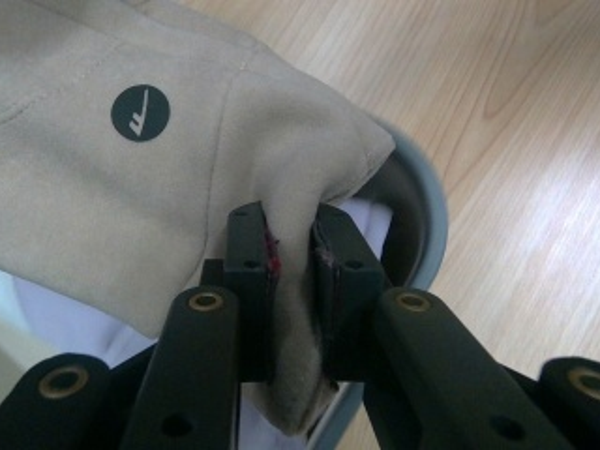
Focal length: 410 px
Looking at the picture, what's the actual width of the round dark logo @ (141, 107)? 0.021 m
